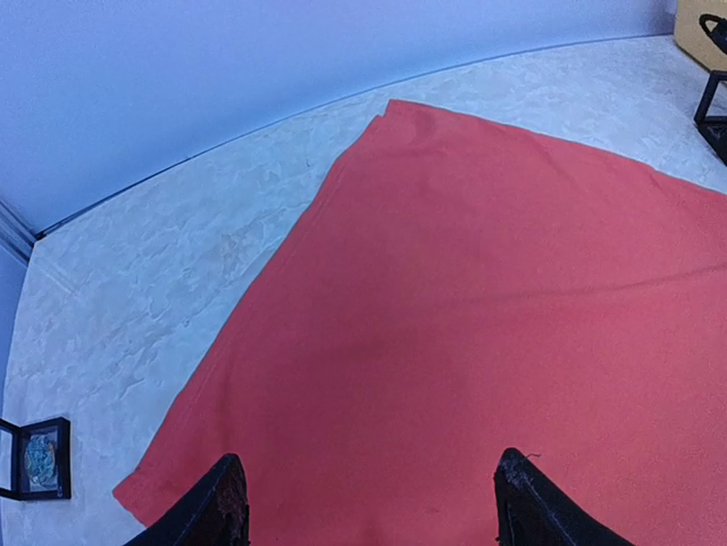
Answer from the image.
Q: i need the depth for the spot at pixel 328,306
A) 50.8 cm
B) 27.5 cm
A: B
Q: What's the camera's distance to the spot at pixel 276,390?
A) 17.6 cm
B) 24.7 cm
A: B
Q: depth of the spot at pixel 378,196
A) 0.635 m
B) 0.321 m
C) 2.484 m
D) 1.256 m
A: B
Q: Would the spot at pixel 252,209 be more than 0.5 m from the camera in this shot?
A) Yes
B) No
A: B
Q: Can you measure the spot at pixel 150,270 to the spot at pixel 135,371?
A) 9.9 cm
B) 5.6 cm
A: A
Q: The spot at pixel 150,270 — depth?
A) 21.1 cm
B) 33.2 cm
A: B
